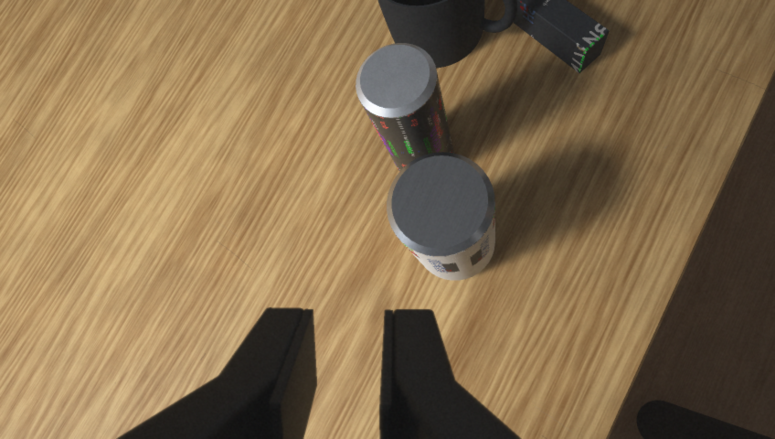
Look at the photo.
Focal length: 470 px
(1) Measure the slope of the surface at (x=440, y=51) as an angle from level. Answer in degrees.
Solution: 87
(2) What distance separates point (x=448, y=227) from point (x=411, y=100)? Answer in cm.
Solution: 8.2
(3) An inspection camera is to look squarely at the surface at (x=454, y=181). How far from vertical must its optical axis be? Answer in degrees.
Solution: 0
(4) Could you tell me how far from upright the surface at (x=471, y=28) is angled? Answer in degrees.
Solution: 2
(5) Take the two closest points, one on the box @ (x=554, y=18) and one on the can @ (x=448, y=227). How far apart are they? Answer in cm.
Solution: 15.1
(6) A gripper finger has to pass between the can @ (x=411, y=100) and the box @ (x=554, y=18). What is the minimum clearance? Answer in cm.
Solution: 12.0
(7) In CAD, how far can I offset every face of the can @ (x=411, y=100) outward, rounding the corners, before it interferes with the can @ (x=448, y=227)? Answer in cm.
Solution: 2.4
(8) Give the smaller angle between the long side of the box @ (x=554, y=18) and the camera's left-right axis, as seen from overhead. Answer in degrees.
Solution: 49
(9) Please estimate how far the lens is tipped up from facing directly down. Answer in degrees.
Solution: 19
